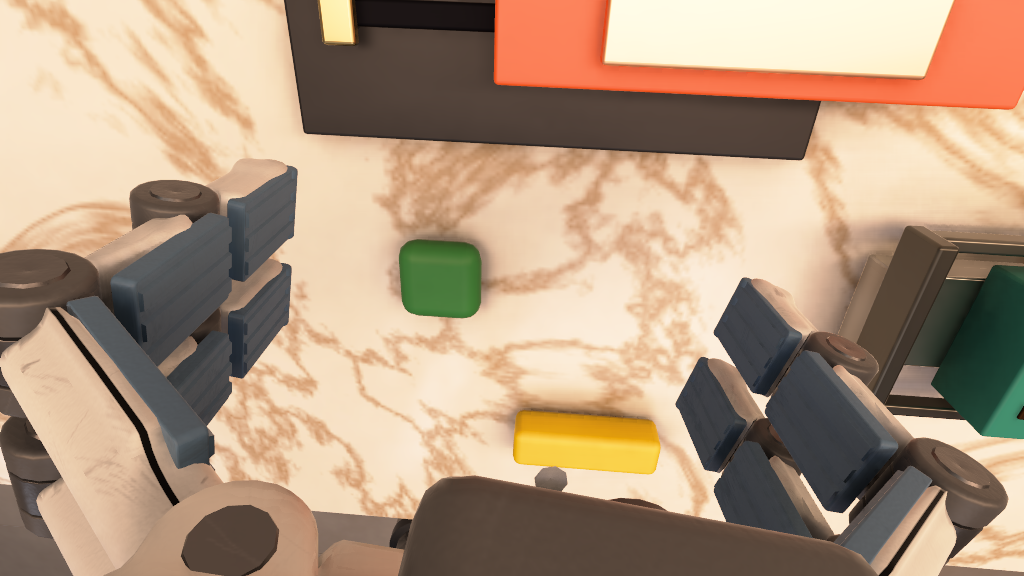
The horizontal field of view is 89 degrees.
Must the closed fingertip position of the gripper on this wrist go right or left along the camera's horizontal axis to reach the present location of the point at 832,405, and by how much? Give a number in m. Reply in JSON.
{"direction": "right", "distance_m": 0.064}

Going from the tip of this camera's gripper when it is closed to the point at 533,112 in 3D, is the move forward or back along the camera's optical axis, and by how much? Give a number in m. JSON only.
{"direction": "forward", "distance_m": 0.115}

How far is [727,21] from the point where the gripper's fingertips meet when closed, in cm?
13.9

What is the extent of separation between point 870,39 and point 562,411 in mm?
276

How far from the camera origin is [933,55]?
197 millimetres

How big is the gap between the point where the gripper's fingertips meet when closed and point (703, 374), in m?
0.061

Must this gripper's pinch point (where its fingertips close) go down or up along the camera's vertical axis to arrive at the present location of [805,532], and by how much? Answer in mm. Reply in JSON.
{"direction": "down", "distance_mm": 47}

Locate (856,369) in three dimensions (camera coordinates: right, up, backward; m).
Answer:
(0.074, -0.017, -0.113)

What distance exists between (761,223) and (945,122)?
0.098 m

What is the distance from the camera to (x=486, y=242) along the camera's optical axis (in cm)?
32.0

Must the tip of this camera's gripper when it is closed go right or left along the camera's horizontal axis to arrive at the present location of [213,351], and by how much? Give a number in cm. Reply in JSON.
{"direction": "left", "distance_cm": 6.1}

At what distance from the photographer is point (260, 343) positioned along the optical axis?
13.5 cm

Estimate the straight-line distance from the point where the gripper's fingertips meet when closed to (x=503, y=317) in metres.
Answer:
0.196

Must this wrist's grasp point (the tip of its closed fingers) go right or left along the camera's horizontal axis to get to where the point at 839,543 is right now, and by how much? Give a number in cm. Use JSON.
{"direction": "right", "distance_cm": 4.5}

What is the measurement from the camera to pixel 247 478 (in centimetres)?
43.8

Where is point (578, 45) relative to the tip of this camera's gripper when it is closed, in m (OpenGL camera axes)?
(0.027, 0.100, -0.060)

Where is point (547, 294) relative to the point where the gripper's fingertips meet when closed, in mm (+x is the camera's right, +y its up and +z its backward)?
(23, -1, -185)

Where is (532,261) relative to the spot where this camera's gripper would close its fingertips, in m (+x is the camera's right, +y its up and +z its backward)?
(0.013, 0.019, -0.175)

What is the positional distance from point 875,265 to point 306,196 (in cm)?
33.2

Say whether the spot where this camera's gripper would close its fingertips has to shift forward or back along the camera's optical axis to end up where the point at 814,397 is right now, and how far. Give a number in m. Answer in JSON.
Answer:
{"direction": "back", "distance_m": 0.041}
